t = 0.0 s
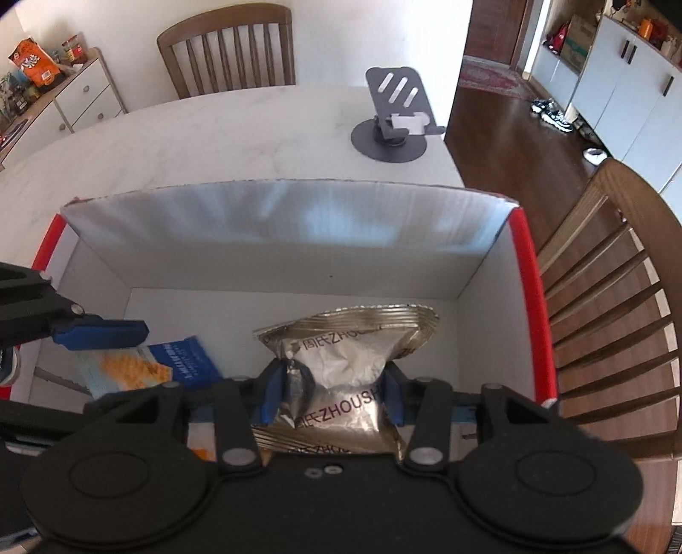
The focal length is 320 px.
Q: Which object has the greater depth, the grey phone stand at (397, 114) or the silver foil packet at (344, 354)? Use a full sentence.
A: Of the grey phone stand at (397, 114) and the silver foil packet at (344, 354), the one farther from the camera is the grey phone stand.
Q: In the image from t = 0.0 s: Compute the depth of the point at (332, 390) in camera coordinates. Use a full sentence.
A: The camera sees the point at (332, 390) at a depth of 11.5 cm.
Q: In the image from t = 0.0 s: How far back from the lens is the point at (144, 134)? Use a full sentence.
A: In camera coordinates, the point at (144, 134) has a depth of 32.7 cm.
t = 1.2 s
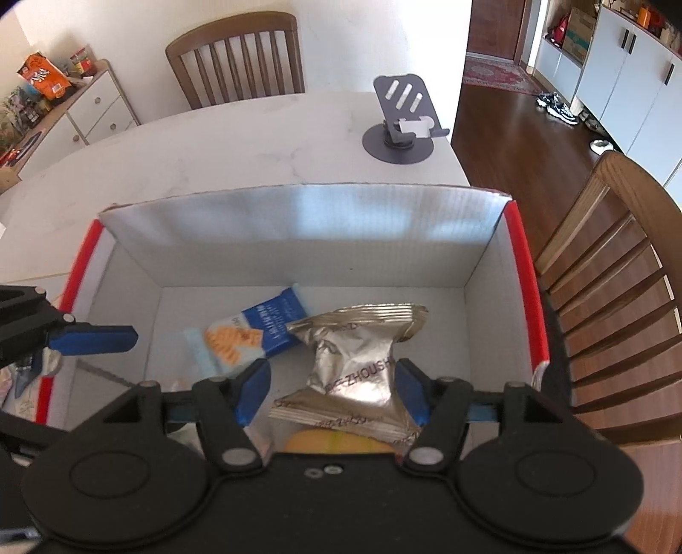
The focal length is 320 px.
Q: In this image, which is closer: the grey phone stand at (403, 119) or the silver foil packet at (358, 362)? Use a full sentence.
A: Out of the grey phone stand at (403, 119) and the silver foil packet at (358, 362), closest to the camera is the silver foil packet.
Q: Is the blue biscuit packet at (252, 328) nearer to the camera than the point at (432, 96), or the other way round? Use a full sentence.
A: Between the point at (432, 96) and the blue biscuit packet at (252, 328), the one that comes first in depth is the blue biscuit packet at (252, 328).
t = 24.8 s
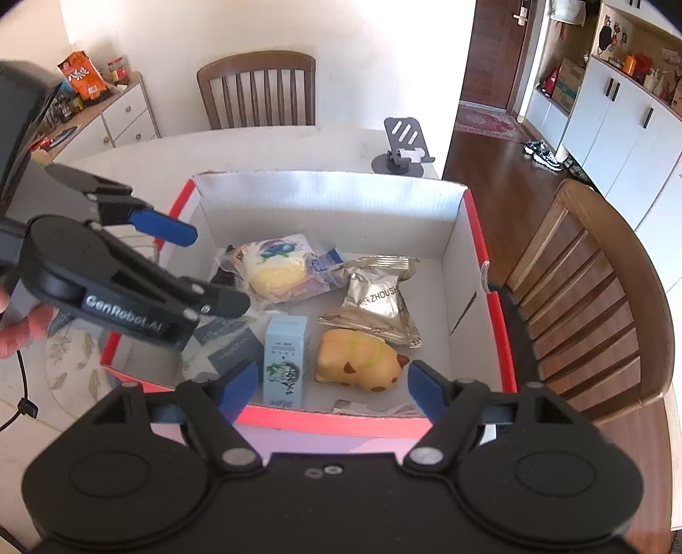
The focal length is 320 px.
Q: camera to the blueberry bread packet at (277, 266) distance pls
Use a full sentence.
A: Looking through the camera, the blueberry bread packet at (277, 266) is about 26.3 cm away.
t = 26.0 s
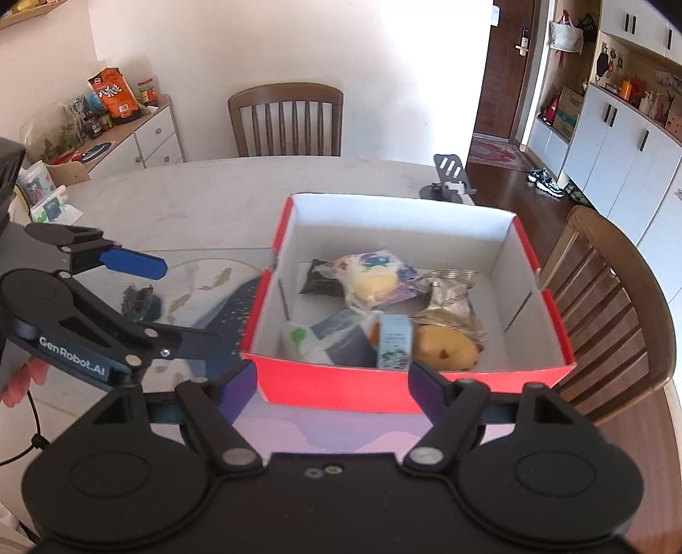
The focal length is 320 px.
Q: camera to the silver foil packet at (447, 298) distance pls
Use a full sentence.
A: The silver foil packet at (447, 298) is at a depth of 31.7 cm.
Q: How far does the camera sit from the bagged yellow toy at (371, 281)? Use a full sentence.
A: The bagged yellow toy at (371, 281) has a depth from the camera of 31.7 cm.
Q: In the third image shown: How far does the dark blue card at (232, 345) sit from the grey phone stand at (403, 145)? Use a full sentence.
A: distance from the grey phone stand at (403, 145) to the dark blue card at (232, 345) is roughly 33.0 cm
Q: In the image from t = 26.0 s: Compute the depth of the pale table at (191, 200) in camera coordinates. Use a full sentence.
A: Seen from the camera, the pale table at (191, 200) lies at a depth of 51.9 cm.
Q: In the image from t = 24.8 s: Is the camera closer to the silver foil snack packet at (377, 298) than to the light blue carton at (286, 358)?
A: No
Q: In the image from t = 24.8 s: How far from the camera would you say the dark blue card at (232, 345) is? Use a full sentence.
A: The dark blue card at (232, 345) appears at a camera distance of 24.0 cm.
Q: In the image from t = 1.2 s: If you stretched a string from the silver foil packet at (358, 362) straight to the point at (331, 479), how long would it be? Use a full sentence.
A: The Euclidean distance from the silver foil packet at (358, 362) to the point at (331, 479) measures 12.2 cm.
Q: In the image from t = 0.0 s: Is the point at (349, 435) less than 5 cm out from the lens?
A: No
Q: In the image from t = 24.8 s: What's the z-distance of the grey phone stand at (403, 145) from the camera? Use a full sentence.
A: The camera depth at the grey phone stand at (403, 145) is 38.9 cm.
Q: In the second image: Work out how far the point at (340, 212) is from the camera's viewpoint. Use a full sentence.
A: From the lens, the point at (340, 212) is about 17.1 cm away.
